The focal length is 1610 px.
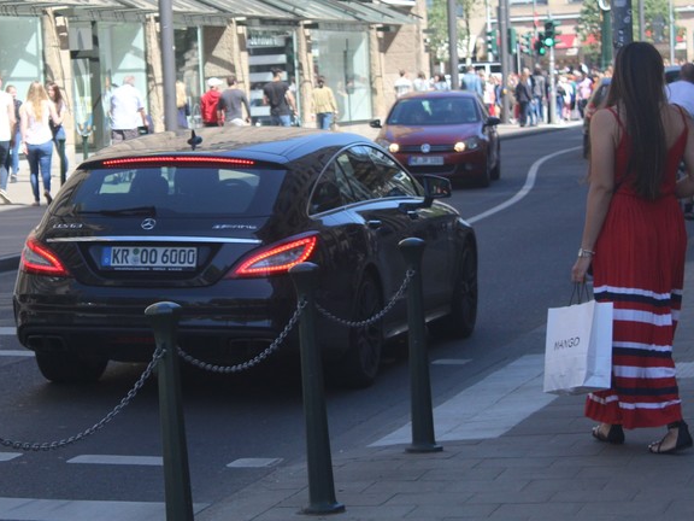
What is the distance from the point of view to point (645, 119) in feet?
21.7

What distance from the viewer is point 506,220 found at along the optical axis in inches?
796

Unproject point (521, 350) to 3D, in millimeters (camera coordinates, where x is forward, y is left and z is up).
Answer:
(10564, -1143, -589)

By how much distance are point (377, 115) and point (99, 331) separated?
45424mm

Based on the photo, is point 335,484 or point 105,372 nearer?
point 335,484

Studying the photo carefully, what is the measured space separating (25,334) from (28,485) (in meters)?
1.95

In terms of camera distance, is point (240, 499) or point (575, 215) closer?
point (240, 499)

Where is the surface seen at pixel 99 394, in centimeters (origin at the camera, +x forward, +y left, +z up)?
(936, 144, -78)

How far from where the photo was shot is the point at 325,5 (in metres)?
49.7

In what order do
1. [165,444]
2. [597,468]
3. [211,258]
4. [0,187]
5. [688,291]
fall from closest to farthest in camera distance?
[165,444] < [597,468] < [211,258] < [688,291] < [0,187]

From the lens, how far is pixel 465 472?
661 cm

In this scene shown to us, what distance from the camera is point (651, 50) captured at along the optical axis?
22.0 feet

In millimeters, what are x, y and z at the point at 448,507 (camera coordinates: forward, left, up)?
(5965, -377, -913)

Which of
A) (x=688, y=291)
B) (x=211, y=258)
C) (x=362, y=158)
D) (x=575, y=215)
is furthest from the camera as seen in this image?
(x=575, y=215)

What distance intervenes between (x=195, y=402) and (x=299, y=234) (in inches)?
44.6

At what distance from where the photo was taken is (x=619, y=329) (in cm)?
667

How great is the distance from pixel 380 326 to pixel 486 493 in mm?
3478

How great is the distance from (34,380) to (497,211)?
1226 centimetres

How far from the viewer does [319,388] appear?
244 inches

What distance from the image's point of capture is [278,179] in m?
9.13

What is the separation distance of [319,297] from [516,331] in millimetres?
3018

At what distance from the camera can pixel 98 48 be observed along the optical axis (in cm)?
3724

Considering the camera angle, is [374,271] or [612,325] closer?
[612,325]
